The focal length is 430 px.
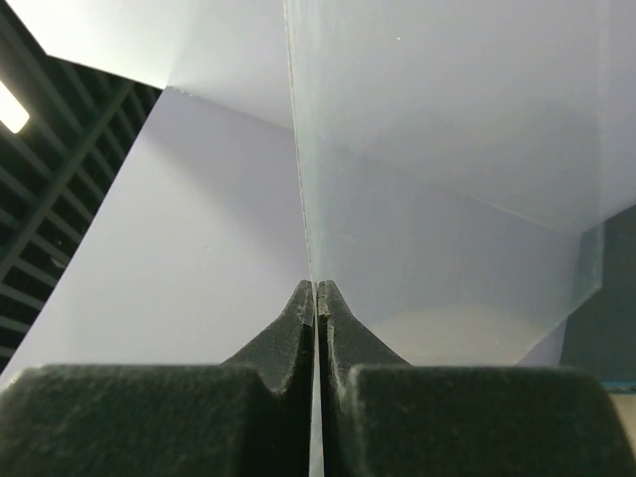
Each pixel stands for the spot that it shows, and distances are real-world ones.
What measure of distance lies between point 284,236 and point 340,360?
0.731 meters

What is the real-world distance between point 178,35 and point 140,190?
0.933ft

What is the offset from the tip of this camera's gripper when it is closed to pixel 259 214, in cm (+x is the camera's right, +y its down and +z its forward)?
(-10.9, -6.3, 66.8)

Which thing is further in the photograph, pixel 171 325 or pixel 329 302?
pixel 171 325

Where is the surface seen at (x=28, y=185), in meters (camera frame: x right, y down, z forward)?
(-1.529, -0.280, 2.270)

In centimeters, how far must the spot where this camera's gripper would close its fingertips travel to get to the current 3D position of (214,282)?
65.7

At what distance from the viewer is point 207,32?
27.47 inches

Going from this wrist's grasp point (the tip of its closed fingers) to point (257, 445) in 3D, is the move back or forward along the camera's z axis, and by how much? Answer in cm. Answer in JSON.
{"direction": "back", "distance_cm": 11.0}

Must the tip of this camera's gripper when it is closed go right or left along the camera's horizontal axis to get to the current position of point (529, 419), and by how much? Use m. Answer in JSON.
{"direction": "right", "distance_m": 0.016}

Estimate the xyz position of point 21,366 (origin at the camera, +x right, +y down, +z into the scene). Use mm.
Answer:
(-499, 215, 717)

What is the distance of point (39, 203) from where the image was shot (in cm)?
228.0

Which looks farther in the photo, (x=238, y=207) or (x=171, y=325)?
(x=238, y=207)

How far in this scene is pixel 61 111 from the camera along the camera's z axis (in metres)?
2.333

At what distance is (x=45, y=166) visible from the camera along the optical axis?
7.620 feet

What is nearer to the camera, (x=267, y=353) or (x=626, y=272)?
(x=267, y=353)

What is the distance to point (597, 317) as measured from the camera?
0.659 metres

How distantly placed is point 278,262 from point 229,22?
40.2cm

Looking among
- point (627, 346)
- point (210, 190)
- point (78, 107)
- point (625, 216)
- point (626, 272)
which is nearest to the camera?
point (627, 346)

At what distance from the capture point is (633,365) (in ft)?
1.812

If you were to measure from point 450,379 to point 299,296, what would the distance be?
0.094 meters

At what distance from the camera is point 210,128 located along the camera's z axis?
860mm

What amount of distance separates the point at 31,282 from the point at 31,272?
6.9 centimetres

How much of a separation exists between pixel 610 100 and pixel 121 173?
798mm

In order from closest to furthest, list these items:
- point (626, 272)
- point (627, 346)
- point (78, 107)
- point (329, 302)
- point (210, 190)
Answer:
point (329, 302), point (627, 346), point (626, 272), point (210, 190), point (78, 107)

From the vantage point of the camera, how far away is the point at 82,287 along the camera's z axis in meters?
0.761

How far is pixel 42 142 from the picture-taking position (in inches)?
89.69

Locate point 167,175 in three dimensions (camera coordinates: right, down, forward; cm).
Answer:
(-28.8, -12.0, 82.9)
